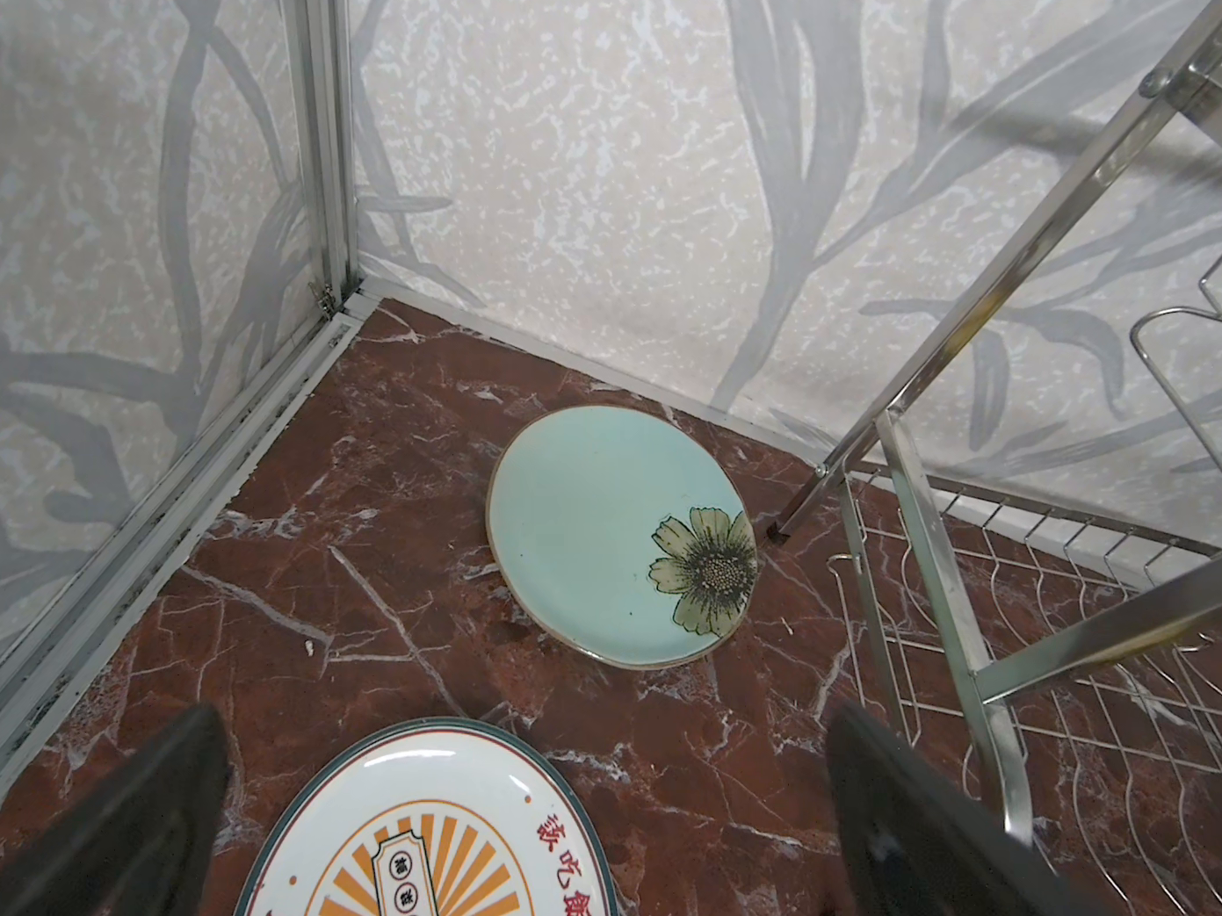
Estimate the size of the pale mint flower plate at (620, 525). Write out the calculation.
Physical size ~ 19.5 cm
Edge pixels: (510, 444), (732, 629)
Apparent size = sqrt((732 - 510)**2 + (629 - 444)**2) = 289 px
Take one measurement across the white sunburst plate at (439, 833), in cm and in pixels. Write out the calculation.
Physical size ~ 15.9 cm
Edge pixels: (276, 825), (591, 825)
Apparent size = 591 - 276 = 315 px
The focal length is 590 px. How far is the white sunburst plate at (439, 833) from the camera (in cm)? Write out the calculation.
Distance from the camera = focal length * physical size / apparent size = 590 * 15.9 / 315 = 29.8 cm
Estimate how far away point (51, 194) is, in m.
0.31
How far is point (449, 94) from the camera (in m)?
0.45
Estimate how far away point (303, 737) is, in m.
0.33
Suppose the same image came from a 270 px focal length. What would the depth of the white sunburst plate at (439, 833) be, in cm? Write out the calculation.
Distance from the camera = focal length * physical size / apparent size = 270 * 15.9 / 315 = 13.6 cm
